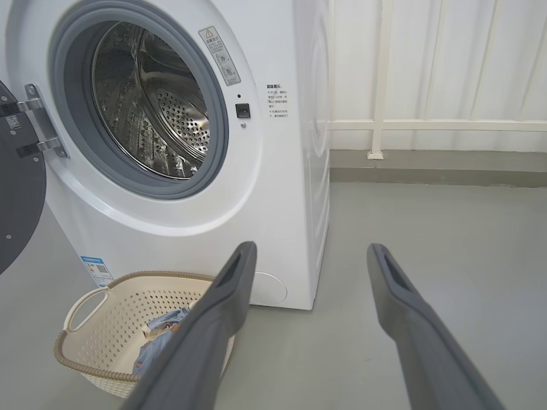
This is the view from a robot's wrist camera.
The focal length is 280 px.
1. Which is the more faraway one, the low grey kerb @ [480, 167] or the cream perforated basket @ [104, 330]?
The more distant is the low grey kerb.
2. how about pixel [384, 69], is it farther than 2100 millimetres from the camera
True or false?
False.
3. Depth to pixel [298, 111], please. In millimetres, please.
Maybe 400 millimetres.
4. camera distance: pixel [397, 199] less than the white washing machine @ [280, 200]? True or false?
False.
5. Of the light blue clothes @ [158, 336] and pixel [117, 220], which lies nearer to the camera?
The light blue clothes @ [158, 336] sits closer.
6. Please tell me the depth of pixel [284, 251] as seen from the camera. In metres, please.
Its depth is about 0.538 metres.
